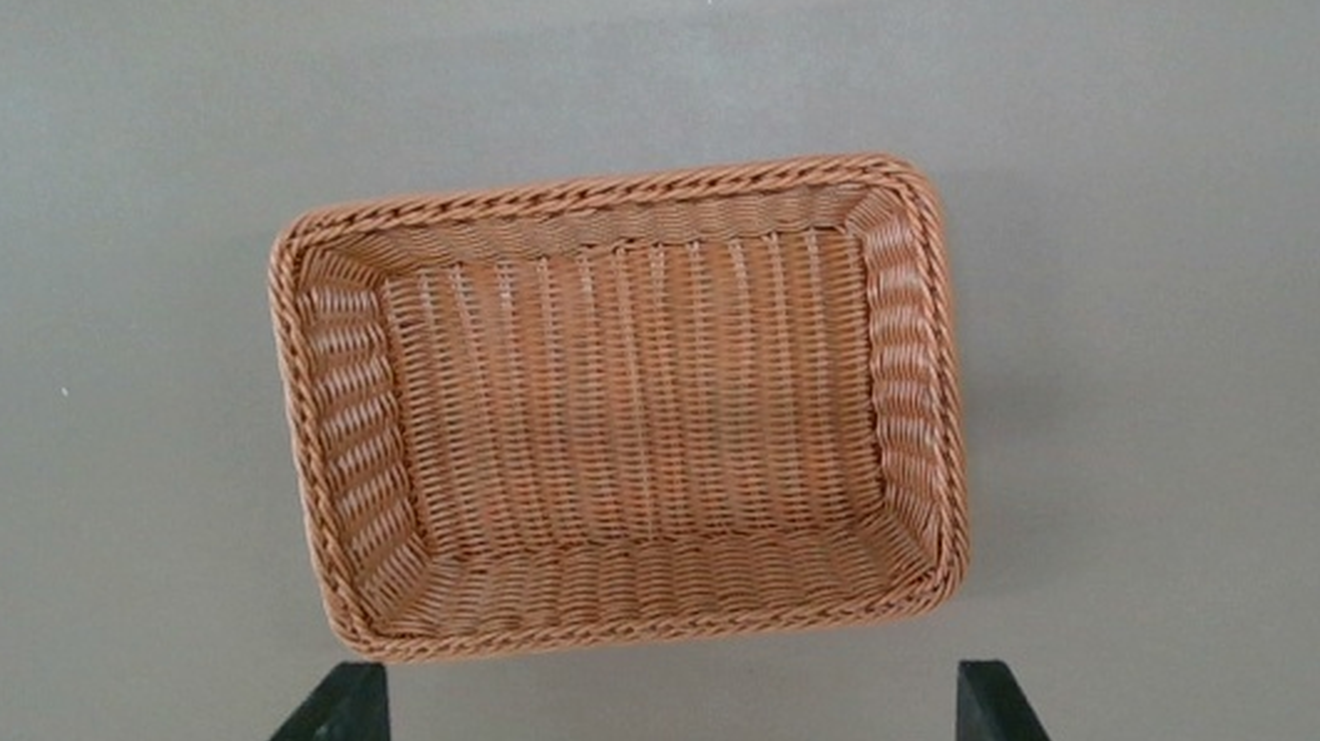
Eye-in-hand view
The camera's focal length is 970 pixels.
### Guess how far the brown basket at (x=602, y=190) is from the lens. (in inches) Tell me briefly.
The brown basket at (x=602, y=190) sits 19.0 in from the camera.

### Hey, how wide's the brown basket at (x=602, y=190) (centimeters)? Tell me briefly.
The width of the brown basket at (x=602, y=190) is 24.0 cm.

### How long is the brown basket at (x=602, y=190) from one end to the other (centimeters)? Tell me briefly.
The overall length of the brown basket at (x=602, y=190) works out to 34.3 cm.

